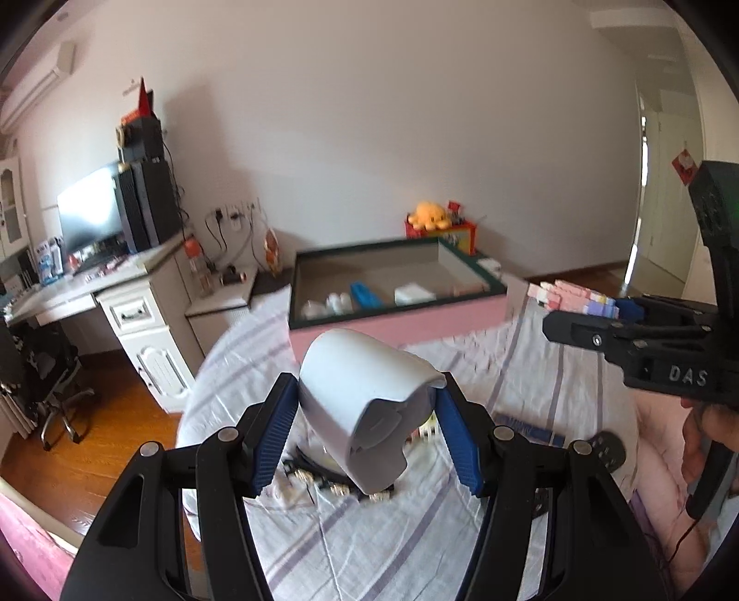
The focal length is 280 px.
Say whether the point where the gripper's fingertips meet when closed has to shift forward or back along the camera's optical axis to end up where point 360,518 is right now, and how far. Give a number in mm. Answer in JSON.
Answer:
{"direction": "forward", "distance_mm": 35}

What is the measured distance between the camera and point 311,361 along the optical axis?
4.10 inches

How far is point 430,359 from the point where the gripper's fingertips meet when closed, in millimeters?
206

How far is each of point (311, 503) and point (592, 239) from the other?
107.20 inches

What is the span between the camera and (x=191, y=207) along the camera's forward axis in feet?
3.849

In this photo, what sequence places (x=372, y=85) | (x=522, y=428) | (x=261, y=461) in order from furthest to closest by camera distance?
(x=372, y=85) → (x=522, y=428) → (x=261, y=461)

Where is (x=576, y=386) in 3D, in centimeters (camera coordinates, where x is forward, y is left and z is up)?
(24.0, -23.7, -9.1)

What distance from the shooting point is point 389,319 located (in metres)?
0.323

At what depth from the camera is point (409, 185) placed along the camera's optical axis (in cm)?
137.1

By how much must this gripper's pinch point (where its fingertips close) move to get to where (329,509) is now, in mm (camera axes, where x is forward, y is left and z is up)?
(43, 25, -120)

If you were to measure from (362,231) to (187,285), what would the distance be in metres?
0.896

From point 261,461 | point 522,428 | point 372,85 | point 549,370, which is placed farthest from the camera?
point 372,85

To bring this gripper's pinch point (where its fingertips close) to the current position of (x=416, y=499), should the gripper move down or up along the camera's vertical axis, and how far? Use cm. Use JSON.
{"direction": "down", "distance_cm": 11.3}

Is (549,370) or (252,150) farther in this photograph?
(252,150)

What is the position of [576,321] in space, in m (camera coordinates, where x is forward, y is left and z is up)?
(0.119, -0.112, -0.009)

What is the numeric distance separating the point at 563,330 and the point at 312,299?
378mm

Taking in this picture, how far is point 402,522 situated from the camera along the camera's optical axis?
16.0 cm

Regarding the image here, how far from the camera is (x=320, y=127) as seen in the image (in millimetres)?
1149

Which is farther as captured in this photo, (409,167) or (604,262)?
(604,262)

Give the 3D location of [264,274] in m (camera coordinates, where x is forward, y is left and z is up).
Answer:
(1.358, 0.490, 0.150)

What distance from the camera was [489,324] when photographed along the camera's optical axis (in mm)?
353

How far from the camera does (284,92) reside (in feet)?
3.362

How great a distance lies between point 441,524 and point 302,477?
0.115m

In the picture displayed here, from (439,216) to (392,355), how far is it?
130.8 centimetres

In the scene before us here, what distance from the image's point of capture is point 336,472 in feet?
0.644

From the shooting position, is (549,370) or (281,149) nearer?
(549,370)

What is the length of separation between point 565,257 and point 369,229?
1.648 metres
